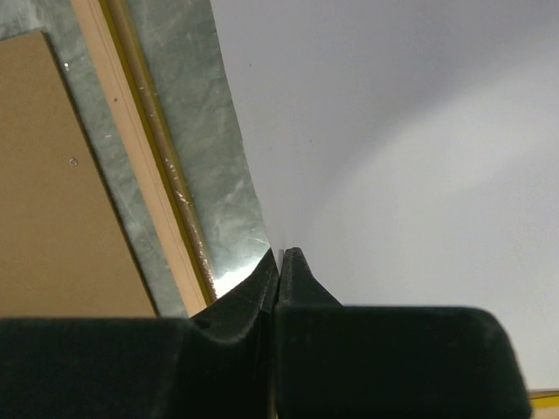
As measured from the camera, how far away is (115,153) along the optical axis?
0.24 metres

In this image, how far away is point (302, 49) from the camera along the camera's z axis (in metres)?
0.21

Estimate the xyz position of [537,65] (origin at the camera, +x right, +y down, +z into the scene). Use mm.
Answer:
(138, -78, 193)

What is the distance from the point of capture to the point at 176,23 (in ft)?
0.71

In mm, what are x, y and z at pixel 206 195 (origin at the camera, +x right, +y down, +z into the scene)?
(-46, -9, 246)

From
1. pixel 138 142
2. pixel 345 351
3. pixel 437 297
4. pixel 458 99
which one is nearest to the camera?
pixel 345 351

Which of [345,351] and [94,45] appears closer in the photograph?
[345,351]

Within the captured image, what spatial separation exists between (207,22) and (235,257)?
14.5 centimetres

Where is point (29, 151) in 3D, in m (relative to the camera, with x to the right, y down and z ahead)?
(-0.158, -0.037, 0.247)

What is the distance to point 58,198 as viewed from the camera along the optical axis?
10.04 inches

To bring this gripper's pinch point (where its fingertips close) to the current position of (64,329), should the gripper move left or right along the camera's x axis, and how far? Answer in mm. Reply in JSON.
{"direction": "left", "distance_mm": 22}

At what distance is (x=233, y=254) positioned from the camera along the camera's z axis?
25.8 centimetres

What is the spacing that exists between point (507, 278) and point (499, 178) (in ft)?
0.23

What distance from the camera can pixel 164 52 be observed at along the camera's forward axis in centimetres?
22.1

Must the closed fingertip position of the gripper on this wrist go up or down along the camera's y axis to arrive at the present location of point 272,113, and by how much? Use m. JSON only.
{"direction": "up", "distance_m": 0.075}

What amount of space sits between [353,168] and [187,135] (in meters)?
0.10

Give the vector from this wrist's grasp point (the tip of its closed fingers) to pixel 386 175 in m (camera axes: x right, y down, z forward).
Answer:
(0.062, -0.039, 0.076)

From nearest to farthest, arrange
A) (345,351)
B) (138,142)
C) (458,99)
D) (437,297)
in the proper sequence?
(345,351) → (458,99) → (138,142) → (437,297)

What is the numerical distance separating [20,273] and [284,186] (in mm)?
201

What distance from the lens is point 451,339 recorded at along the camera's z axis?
0.103 ft

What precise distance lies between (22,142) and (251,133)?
0.14 meters

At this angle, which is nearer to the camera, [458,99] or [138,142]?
[458,99]

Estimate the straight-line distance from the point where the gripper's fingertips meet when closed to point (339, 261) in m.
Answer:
0.11

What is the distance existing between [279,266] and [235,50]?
14.6 centimetres

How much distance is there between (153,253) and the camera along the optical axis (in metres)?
0.26

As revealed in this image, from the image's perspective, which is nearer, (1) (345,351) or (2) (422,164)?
(1) (345,351)

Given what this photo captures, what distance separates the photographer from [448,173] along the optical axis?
0.722 feet
